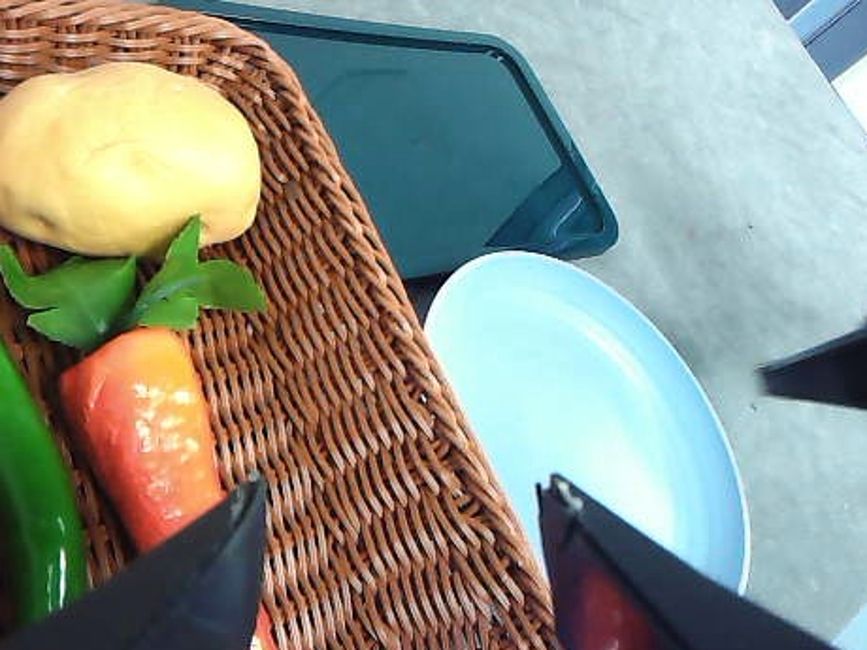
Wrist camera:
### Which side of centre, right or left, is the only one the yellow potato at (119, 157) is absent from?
right

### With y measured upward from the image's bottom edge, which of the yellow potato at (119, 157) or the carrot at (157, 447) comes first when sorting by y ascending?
the carrot

